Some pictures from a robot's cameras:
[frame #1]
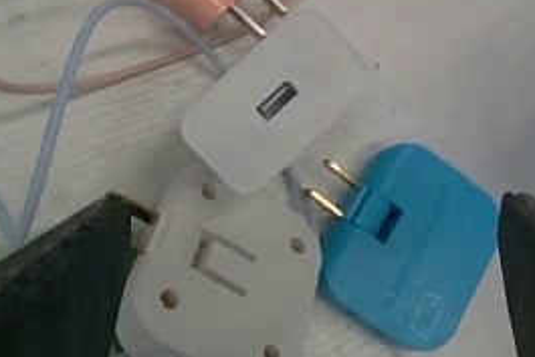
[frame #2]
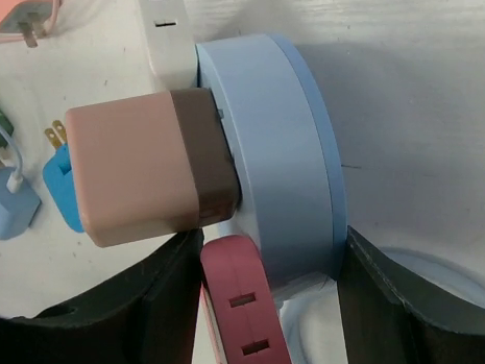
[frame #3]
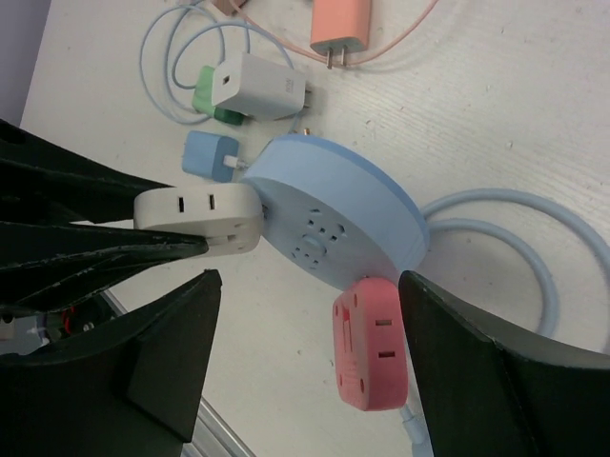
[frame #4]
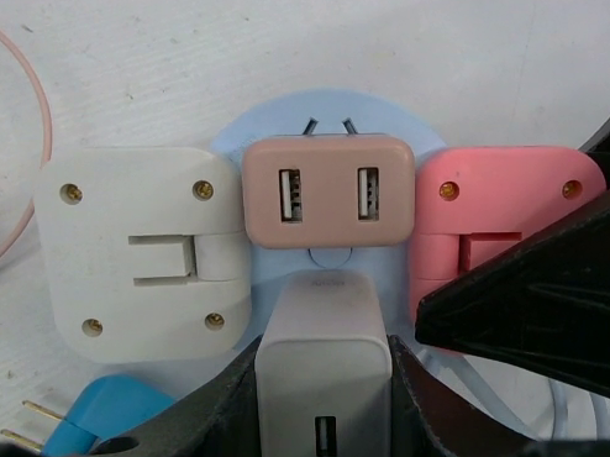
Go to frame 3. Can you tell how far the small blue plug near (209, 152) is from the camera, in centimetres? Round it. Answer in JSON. {"result_cm": 33}
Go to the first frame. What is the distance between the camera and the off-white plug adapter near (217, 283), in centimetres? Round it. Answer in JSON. {"result_cm": 23}
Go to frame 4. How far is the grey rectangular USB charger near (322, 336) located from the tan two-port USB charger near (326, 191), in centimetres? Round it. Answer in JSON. {"result_cm": 3}
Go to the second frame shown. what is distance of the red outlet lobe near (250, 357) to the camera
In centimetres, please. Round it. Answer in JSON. {"result_cm": 10}
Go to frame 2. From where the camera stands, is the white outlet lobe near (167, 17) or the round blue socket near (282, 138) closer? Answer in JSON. {"result": "round blue socket"}
